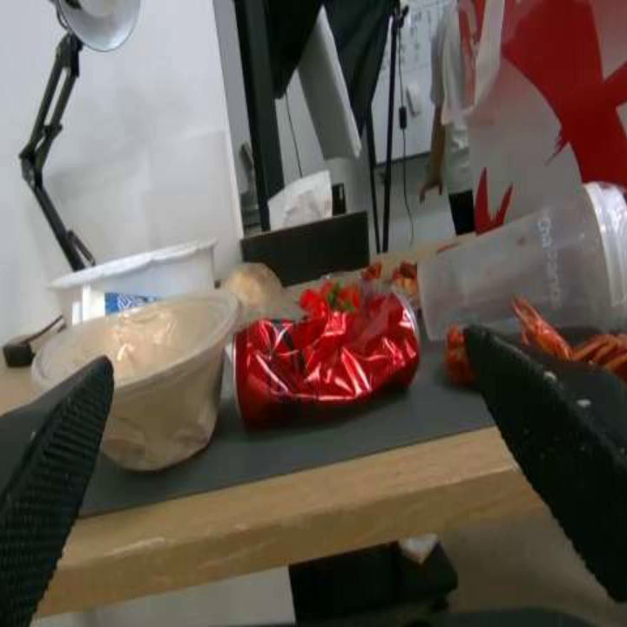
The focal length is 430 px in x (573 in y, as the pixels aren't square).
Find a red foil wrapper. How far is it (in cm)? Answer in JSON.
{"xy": [300, 368], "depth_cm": 30.9}
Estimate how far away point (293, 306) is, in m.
0.532
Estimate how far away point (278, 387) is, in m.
0.289
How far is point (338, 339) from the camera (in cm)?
32.1
